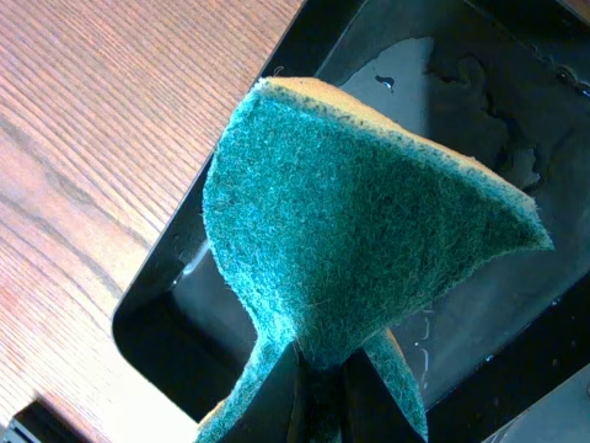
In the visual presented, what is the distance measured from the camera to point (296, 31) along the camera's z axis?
0.181m

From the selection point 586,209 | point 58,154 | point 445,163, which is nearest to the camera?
point 445,163

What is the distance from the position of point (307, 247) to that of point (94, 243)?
253 mm

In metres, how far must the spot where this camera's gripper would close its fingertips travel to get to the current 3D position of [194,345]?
0.195

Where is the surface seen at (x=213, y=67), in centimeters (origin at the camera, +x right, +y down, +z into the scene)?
(-4.5, -8.5, 22.4)

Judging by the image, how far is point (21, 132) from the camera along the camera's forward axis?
11.14 inches

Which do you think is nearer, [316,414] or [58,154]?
[316,414]

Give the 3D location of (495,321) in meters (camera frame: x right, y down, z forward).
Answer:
(0.107, 0.053, 0.205)

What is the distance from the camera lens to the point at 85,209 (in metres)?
0.281

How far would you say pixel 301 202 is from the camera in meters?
0.076

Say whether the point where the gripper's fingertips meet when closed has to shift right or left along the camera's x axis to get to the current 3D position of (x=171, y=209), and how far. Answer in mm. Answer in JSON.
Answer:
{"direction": "left", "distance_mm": 84}

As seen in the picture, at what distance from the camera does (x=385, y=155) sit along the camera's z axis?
7.1 centimetres

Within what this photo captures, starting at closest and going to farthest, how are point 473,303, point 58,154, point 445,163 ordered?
1. point 445,163
2. point 473,303
3. point 58,154

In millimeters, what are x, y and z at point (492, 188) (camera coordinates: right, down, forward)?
(36, -6, 70)

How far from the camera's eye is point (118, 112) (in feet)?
0.828

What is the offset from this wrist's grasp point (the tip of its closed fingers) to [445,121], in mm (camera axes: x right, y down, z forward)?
(68, -83, 95)

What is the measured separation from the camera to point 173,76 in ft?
0.767

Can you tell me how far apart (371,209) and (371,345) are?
0.031 m

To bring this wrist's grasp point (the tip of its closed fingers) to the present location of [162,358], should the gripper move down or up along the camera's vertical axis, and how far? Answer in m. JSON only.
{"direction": "down", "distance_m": 0.052}

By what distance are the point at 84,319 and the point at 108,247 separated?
68mm

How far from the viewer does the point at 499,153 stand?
7.27 inches

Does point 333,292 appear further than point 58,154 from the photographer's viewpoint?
No

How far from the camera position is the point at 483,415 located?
193 mm

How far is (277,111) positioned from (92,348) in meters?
0.305

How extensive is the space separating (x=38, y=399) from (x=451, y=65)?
405 mm

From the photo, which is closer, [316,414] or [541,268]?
[316,414]

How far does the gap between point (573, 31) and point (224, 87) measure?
167mm
